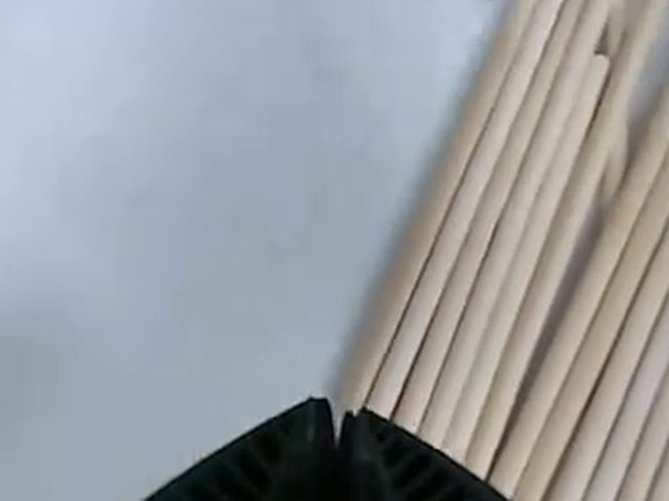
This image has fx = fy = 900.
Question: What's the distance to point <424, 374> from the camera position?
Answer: Looks like 19.6 cm.

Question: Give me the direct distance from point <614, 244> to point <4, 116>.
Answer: Around 13.9 cm, point to point.

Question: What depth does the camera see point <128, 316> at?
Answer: It's 19.4 cm away.

